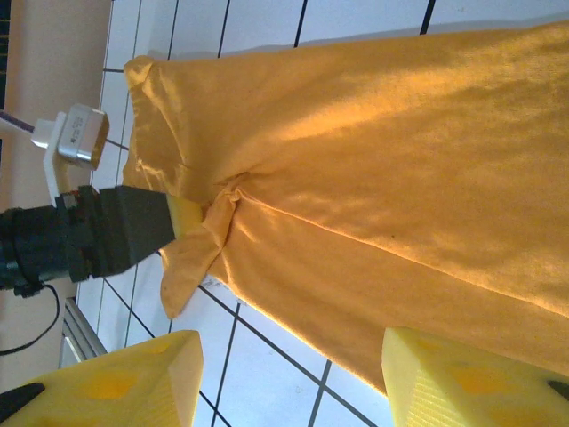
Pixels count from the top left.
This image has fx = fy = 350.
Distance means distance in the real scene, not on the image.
If I drew a straight line from the spot at pixel <196, 363> to the spot at pixel <47, 197>, how long would it be? No need to be exact.
Answer: 612 mm
How far do you reckon the spot at pixel <406, 44> is from the cloth @ <373, 151>? No need to be exact.
Answer: 62 mm
Determine whether the spot at pixel <486, 210> is located at a distance greater than 370 mm from the camera.
Answer: no
